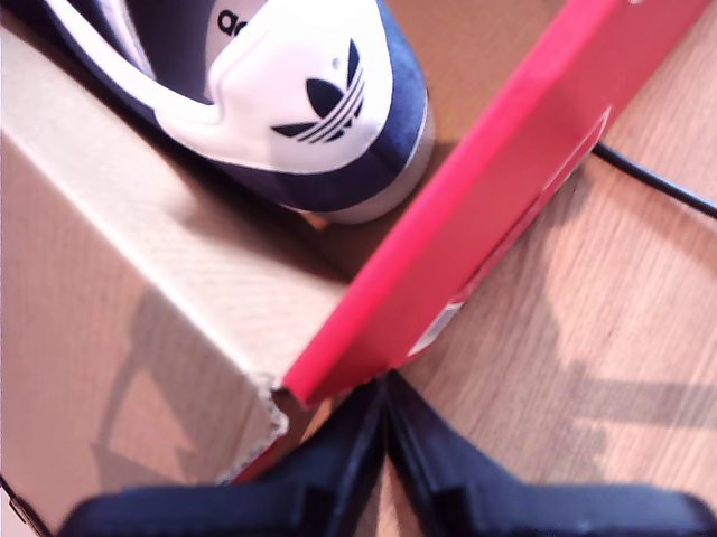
(1) What distance separates the point at column 430, row 350 from the camera (cm)?
Solution: Approximately 19.2 centimeters
(2) how far between the point at column 441, row 123 and the point at column 471, row 429
Measure in cm.
Solution: Approximately 11.6 centimeters
(3) I'd like the distance from the camera to the point at column 441, row 123. Measure in cm.
Solution: Approximately 19.7 centimeters
(4) Quick one: the point at column 618, row 407 nearer the lens than the point at column 244, row 49?
Solution: No
(5) Checking: how far is the point at column 441, row 454 from my camera right now (cm)?
Solution: Approximately 8.7 centimeters
(6) whats closer to the camera the point at column 471, row 429 or the point at column 356, row 305
Solution: The point at column 356, row 305
(7) Can you estimate how far the point at column 244, row 49 is from the point at column 430, row 350 (cm)?
Solution: Approximately 12.7 centimeters
